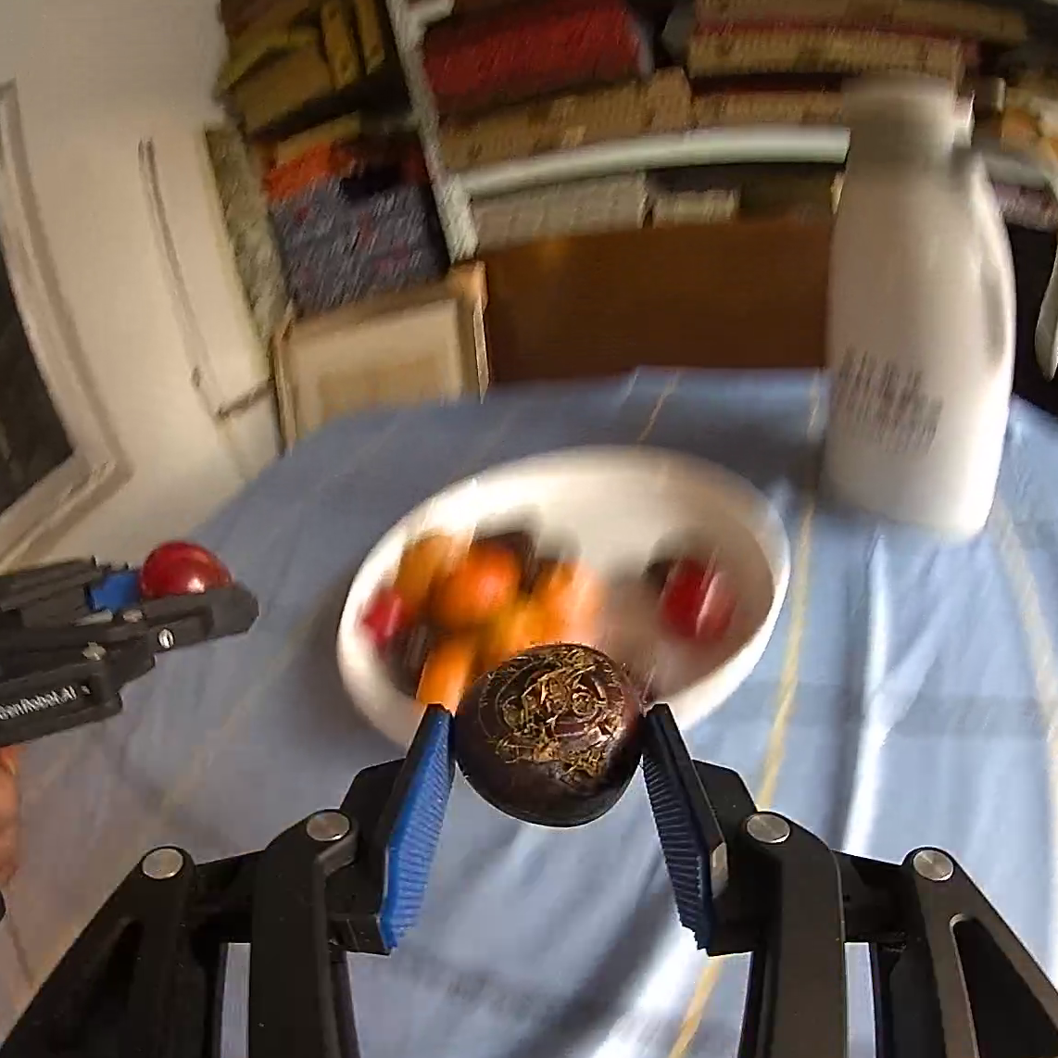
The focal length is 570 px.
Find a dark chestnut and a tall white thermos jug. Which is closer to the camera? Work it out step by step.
Dark chestnut: pixel (544, 728), depth ≈ 11.0 cm
Tall white thermos jug: pixel (919, 251), depth ≈ 23.7 cm
Compare the depths: 11.0 < 23.7
Answer: dark chestnut
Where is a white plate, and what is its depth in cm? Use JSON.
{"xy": [621, 502], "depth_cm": 40.7}
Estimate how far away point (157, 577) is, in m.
0.17
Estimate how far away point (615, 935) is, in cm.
19.3
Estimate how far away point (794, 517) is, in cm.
38.2
